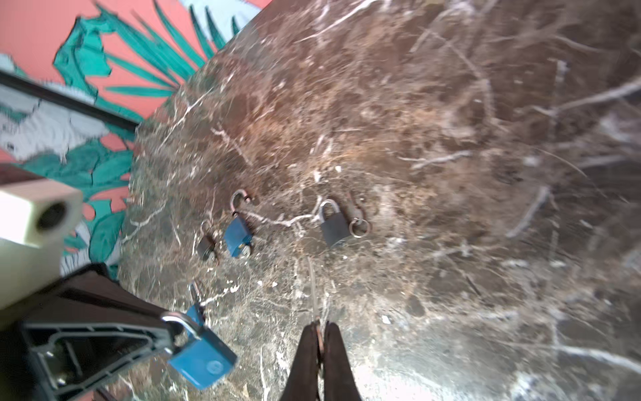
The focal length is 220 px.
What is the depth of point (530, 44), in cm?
17.9
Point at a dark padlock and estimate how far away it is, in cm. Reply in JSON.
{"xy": [335, 227], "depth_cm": 24.4}
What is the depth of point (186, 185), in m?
0.481
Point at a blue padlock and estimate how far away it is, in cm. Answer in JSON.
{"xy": [203, 360], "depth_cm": 16.3}
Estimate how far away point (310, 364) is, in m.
0.068
